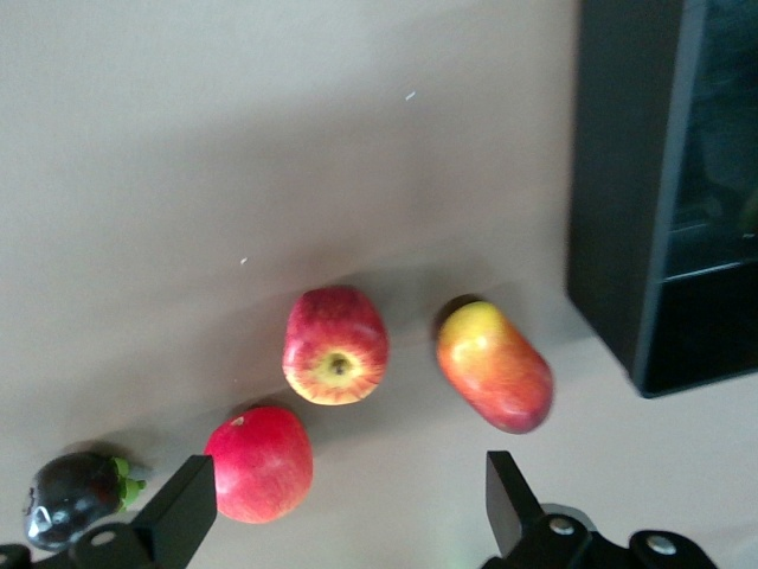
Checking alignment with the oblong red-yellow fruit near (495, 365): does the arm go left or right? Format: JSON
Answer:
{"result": "right"}
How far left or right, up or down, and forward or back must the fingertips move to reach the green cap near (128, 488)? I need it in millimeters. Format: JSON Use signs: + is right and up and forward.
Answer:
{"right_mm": -179, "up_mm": -101, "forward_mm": 166}
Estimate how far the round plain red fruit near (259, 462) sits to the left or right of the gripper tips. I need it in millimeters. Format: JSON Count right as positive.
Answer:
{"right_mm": -71}
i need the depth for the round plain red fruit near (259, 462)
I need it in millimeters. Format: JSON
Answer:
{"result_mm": 300}
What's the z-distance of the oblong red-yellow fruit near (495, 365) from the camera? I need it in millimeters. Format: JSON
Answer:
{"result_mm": 301}
